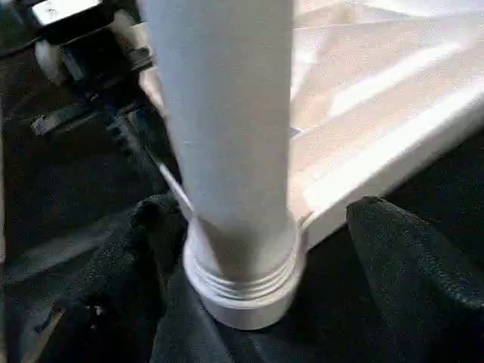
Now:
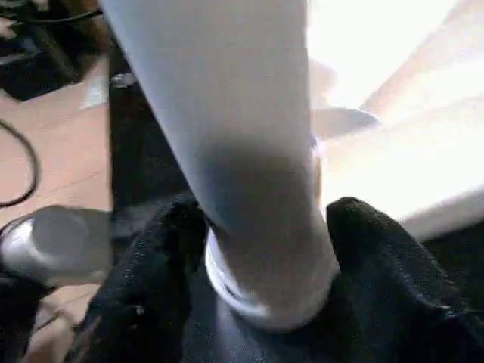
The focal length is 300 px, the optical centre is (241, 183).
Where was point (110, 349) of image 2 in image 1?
on the gripper
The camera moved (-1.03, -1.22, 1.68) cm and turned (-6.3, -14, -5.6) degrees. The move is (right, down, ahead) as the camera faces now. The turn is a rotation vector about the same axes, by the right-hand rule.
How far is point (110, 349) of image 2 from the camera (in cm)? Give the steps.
In image 1: it moves with the camera, so can't triangulate
Depth by eye ≈ 5.7 cm
